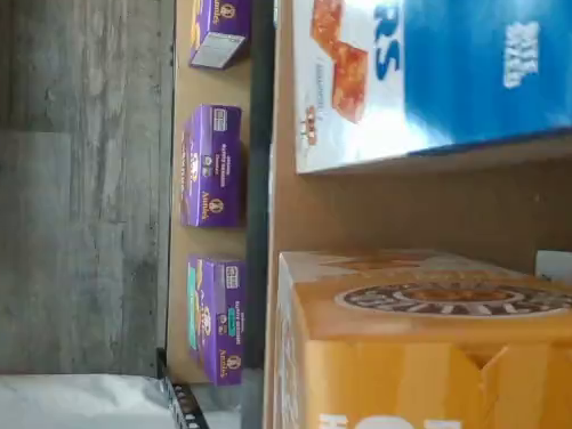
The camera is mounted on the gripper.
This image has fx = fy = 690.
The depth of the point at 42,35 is 0.998 metres.
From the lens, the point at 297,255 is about 0.321 metres away.
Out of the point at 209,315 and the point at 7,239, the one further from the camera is the point at 7,239.
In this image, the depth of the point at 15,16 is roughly 0.990 metres.
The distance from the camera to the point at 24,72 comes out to 0.991 metres.
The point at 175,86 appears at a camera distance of 0.975 metres.
